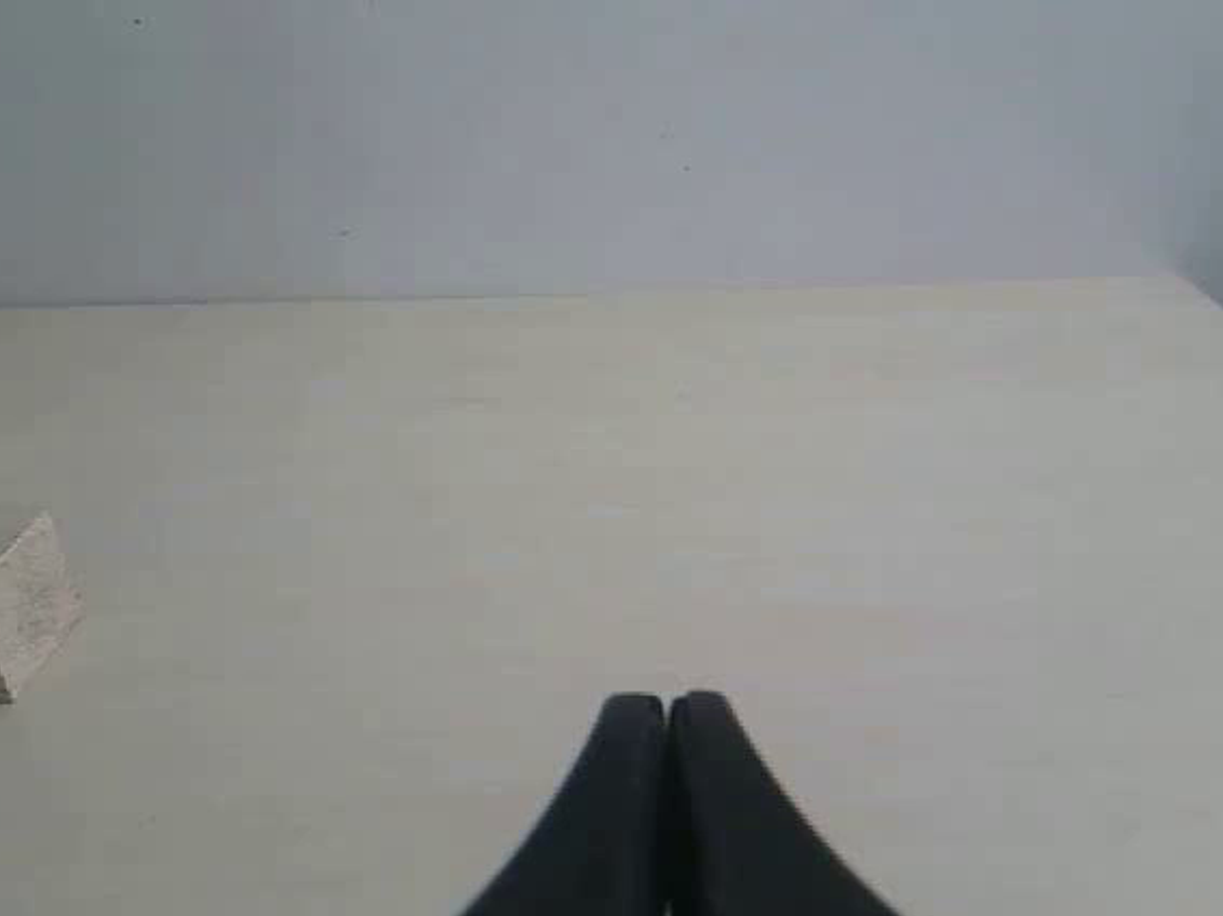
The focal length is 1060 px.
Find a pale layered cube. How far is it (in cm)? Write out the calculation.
Position in the image: (11, 601)
Edges: (20, 506), (20, 688)
Apparent size = 688 − 506 = 182 px
True size ≈ 6.5 cm
Distance = focal length × true size / apparent size = 1060 × 6.5 / 182 = 37.9 cm
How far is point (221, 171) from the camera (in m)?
0.640
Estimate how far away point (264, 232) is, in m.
0.662
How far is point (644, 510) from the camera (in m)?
0.486
